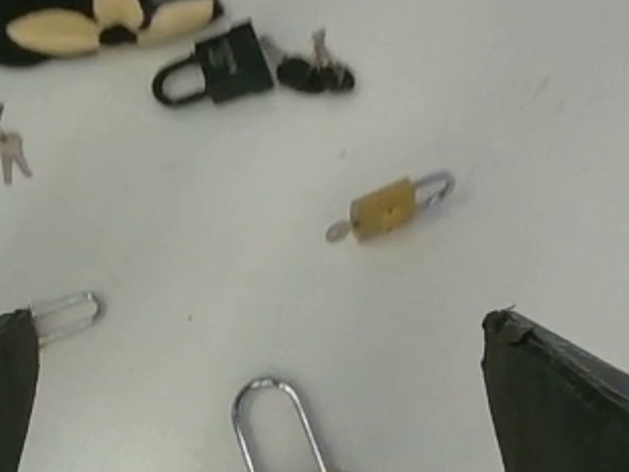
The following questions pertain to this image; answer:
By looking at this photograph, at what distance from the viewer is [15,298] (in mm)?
531

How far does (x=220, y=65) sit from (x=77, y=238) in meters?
0.16

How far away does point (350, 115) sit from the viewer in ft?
1.88

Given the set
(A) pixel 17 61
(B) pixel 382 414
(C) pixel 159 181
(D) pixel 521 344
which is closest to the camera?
(D) pixel 521 344

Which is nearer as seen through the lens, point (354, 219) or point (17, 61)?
point (354, 219)

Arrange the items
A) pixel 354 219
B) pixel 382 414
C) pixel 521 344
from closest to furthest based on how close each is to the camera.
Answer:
pixel 521 344 < pixel 382 414 < pixel 354 219

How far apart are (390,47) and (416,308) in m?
0.21

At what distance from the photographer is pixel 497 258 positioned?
51.9 cm

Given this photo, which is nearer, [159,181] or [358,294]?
[358,294]

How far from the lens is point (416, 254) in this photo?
52.4cm

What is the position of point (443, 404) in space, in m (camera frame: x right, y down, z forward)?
(0.077, 0.102, 0.481)

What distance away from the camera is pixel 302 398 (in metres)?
0.49

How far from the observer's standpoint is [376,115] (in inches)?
22.49

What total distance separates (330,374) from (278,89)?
8.69 inches

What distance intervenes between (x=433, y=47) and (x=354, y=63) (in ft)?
0.20

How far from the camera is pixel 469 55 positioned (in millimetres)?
587

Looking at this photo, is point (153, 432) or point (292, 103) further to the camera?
point (292, 103)

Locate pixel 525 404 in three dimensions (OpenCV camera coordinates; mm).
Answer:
(34, 27, 128)

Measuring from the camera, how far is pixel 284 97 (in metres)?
0.58

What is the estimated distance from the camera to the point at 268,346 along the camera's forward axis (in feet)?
1.66

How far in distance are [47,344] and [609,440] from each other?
47.2cm

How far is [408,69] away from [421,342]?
8.26 inches

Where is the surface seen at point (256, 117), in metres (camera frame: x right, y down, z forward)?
(-0.044, -0.087, 0.578)
